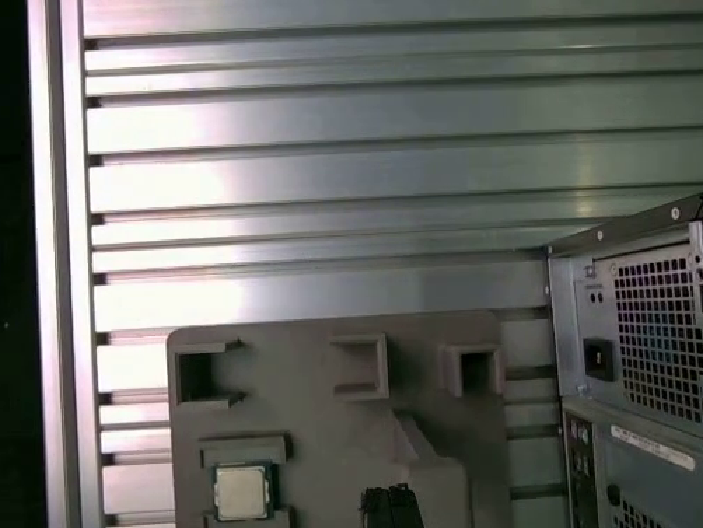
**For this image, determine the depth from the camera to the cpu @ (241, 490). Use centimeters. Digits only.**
33.9

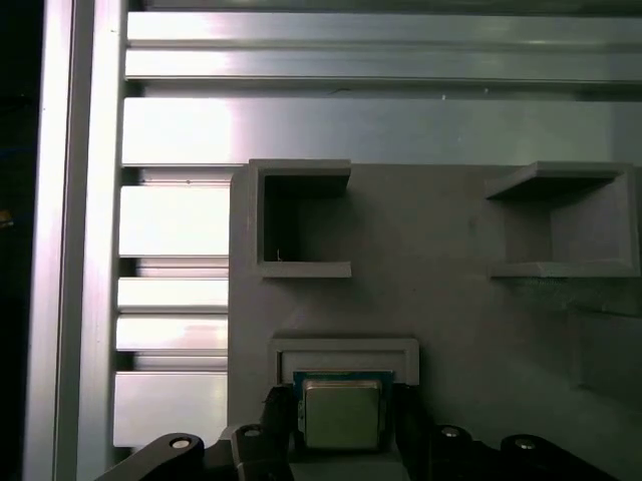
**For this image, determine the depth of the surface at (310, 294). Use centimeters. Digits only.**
16.4

